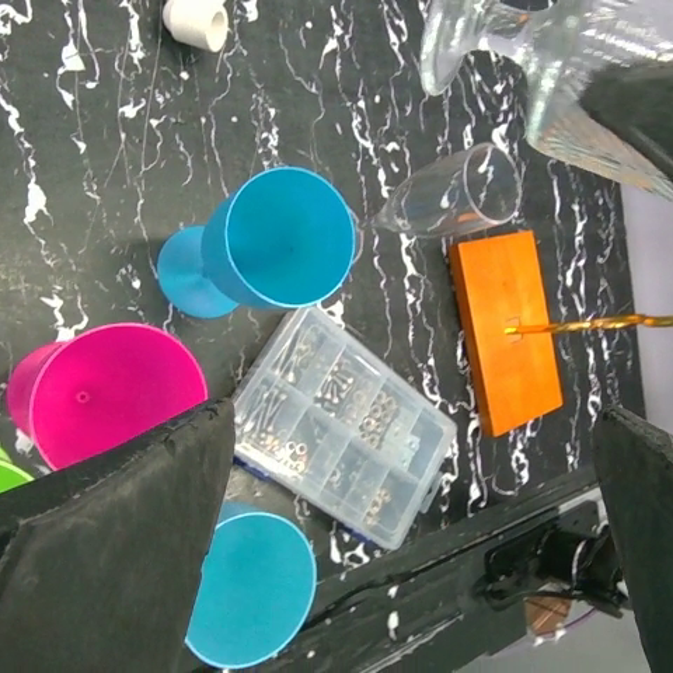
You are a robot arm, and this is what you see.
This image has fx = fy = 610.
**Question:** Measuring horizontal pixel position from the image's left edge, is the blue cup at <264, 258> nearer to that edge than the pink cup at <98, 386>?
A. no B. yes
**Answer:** A.

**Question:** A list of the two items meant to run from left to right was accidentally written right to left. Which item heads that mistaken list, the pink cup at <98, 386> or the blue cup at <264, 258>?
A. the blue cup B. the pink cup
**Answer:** A.

